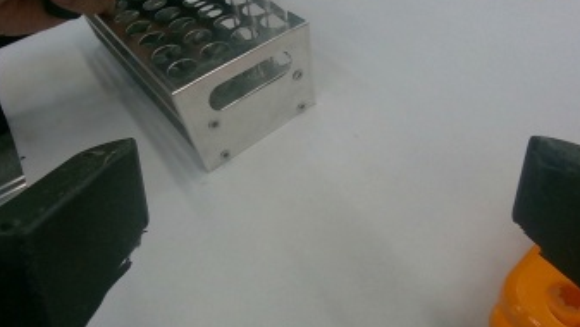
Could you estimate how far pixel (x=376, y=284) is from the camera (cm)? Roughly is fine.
Approx. 20 cm
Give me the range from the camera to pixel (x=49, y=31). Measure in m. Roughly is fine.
Approx. 0.44 m
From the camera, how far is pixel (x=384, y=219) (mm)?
Approx. 227 mm
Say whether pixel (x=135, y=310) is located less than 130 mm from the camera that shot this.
No
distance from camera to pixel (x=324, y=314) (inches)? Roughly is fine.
Approx. 8 in
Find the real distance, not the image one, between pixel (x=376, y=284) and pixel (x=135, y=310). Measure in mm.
Approx. 134 mm
